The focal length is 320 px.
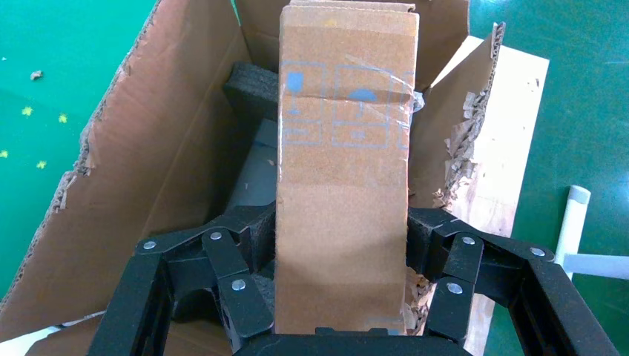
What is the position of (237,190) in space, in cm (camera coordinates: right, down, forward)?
(-12.2, 1.5, 50.0)

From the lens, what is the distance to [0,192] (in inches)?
16.77

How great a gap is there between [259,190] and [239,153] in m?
0.071

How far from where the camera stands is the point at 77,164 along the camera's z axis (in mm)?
260

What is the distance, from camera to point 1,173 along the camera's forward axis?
1.409 ft

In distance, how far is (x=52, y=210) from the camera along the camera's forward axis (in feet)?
0.797

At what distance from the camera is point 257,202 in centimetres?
49.5

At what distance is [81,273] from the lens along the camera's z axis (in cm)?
28.8

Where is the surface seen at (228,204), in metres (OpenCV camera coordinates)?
(-0.136, 0.035, 0.498)

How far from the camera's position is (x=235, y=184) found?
506 millimetres

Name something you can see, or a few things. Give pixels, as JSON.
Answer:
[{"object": "carton wall", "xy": [149, 149]}, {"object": "box", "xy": [345, 149]}]

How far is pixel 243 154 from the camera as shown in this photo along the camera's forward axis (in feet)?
1.719
